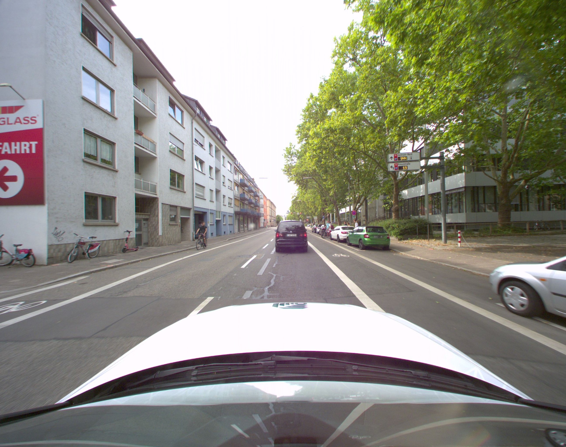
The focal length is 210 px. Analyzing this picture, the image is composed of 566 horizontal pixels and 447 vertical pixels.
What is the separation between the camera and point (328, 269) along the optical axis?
695 cm

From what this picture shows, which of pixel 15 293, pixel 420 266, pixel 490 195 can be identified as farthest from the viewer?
pixel 490 195

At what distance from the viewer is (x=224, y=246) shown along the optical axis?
51.5ft

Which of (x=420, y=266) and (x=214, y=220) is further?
(x=214, y=220)

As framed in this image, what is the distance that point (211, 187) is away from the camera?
995 inches

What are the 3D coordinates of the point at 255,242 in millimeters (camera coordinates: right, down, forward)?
(-2760, 1735, 18390)

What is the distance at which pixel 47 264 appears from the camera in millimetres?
8178

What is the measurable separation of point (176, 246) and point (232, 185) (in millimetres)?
20799

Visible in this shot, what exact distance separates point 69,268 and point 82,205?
10.8ft

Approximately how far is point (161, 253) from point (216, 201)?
52.5 ft

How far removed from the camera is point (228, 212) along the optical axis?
105ft

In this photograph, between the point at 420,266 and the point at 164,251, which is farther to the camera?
the point at 164,251

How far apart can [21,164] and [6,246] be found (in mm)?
3134

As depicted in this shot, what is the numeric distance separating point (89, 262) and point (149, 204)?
7.06 m

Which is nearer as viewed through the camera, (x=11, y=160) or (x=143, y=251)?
(x=11, y=160)

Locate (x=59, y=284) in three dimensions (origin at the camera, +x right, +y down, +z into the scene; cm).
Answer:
(-639, 173, 595)

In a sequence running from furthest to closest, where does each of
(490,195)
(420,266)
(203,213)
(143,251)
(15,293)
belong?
(490,195) > (203,213) > (143,251) > (420,266) > (15,293)

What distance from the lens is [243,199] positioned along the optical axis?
135 ft

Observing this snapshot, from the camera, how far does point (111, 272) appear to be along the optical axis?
7498 mm

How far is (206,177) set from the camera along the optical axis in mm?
23856

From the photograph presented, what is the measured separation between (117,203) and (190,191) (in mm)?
8704

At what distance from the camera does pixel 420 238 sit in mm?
15444

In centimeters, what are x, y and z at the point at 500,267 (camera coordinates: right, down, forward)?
(402, 84, 399)
